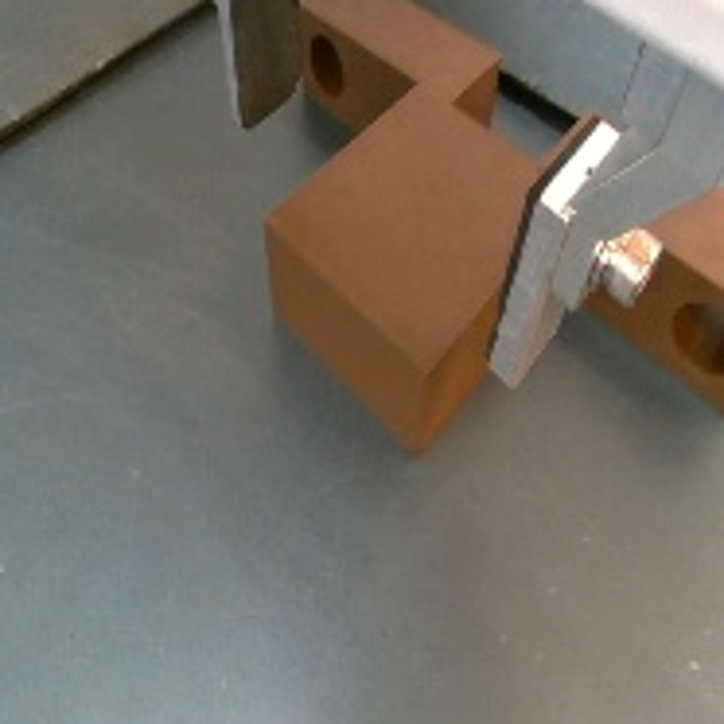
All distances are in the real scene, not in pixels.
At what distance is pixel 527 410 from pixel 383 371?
47 mm

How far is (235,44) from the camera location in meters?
0.153

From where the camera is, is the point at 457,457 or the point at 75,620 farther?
the point at 457,457

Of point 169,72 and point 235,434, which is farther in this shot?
point 169,72

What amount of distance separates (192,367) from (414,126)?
3.53 inches

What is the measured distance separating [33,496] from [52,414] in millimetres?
20

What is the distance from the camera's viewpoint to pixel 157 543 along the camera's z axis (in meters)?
0.158

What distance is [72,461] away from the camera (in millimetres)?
168

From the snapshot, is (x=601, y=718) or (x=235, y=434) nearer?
(x=601, y=718)

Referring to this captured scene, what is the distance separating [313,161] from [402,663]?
14.3 centimetres

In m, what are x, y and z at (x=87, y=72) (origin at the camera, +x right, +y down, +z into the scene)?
(-0.114, -0.090, 0.244)

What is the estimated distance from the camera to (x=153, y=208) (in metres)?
0.217

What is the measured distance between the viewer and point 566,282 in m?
0.116

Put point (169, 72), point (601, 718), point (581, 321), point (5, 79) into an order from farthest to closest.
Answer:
point (169, 72), point (5, 79), point (581, 321), point (601, 718)

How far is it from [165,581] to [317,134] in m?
0.143

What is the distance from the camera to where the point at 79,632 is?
0.481 ft

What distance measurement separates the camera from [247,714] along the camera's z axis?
0.139 m

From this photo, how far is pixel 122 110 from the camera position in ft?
0.803

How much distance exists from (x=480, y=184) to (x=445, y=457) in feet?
0.199

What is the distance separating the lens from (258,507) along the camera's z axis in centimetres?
16.3

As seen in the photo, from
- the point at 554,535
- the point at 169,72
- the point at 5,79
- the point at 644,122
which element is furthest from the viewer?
the point at 169,72

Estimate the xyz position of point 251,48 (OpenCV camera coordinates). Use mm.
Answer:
(-29, -62, 156)

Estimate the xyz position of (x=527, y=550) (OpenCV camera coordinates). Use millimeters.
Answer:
(42, 36, 160)
